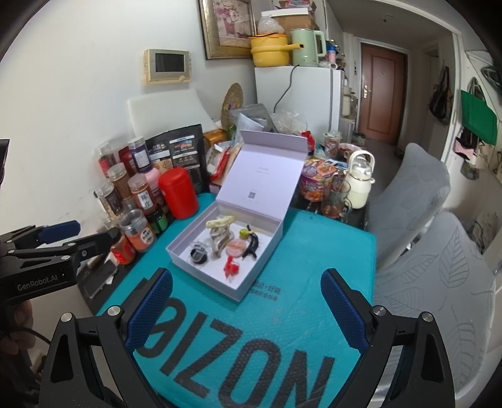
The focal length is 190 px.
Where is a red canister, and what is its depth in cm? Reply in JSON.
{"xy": [175, 183], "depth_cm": 54.7}
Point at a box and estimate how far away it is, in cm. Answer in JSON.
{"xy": [257, 191], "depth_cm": 54.8}
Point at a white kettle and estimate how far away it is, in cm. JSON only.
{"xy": [360, 172], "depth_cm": 51.2}
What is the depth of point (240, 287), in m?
0.377
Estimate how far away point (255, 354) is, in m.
0.307
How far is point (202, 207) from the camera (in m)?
0.656
